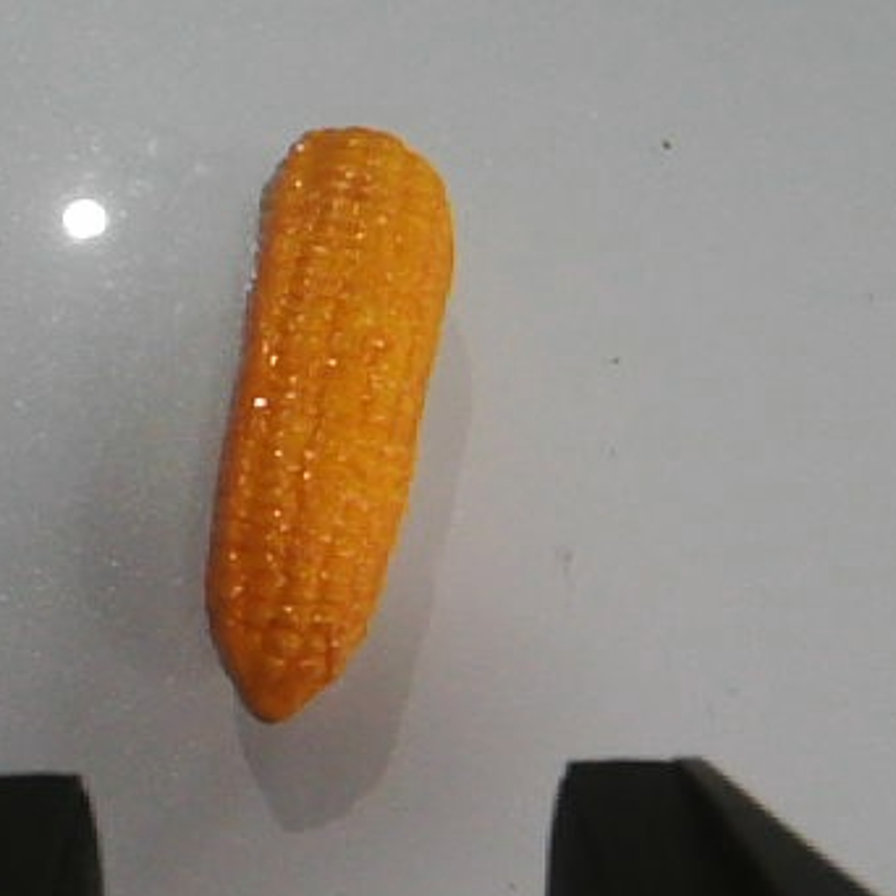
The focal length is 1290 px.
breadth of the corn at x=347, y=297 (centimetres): 4
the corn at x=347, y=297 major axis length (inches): 5
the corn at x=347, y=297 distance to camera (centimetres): 28
